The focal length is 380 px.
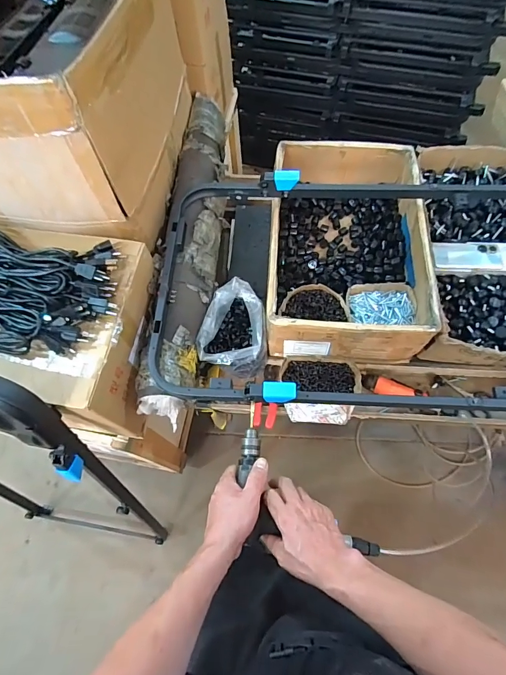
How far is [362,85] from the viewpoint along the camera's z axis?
4.814 ft

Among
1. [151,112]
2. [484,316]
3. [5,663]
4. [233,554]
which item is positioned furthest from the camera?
[5,663]

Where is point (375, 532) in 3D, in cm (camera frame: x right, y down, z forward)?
(42.9, 68.2, 130.5)

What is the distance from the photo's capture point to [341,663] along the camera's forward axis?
357 mm

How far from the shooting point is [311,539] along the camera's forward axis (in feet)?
1.689

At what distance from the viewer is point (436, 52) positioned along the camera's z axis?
1.314 m

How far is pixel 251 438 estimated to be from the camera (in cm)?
62.5

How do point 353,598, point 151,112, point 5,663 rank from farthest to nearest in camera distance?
point 5,663 → point 151,112 → point 353,598

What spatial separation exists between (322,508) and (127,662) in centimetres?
29.8

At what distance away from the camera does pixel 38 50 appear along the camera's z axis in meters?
0.674

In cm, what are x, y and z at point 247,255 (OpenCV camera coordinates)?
(-1.4, -23.2, 106.4)

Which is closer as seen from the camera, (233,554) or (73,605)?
(233,554)

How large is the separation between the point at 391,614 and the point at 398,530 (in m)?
0.968

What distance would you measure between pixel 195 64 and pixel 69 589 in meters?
1.698

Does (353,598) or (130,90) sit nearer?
(353,598)

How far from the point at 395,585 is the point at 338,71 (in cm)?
166.0

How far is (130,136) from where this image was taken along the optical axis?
68.8cm

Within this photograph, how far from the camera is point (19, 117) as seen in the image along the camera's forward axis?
550mm

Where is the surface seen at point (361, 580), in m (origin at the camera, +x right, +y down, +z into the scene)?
(0.135, 0.302, 0.464)

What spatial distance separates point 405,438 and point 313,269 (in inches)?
34.60

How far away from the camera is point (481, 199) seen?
1.020 m

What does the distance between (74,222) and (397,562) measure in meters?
1.586
